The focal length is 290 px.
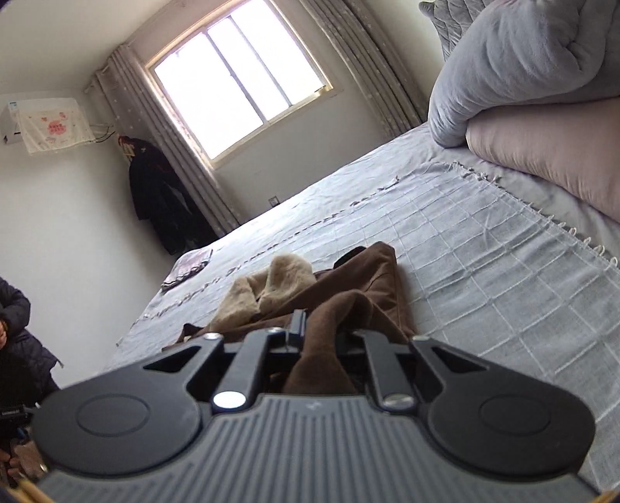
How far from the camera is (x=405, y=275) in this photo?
459 millimetres

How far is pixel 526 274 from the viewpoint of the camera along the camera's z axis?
29.6cm

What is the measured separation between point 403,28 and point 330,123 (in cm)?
105.1

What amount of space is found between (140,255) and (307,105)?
191.0 cm

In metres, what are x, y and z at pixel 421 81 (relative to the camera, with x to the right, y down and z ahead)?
(0.892, -1.393, 1.942)

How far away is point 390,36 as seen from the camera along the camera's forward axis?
6.085ft

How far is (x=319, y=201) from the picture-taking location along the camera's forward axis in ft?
3.777

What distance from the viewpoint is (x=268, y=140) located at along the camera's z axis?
7.815 feet

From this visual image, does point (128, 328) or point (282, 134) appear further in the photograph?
point (282, 134)

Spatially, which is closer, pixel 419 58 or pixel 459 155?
pixel 459 155

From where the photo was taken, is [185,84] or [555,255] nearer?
[555,255]

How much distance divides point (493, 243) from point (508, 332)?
176mm

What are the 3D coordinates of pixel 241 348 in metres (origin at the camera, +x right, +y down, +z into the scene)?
(-0.022, 0.030, 0.083)

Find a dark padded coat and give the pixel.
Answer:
(19, 341)

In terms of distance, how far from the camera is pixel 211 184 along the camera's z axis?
237.3 centimetres

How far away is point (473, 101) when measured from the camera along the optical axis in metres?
0.454

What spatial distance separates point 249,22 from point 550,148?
2.771 m

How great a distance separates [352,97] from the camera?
2182 millimetres
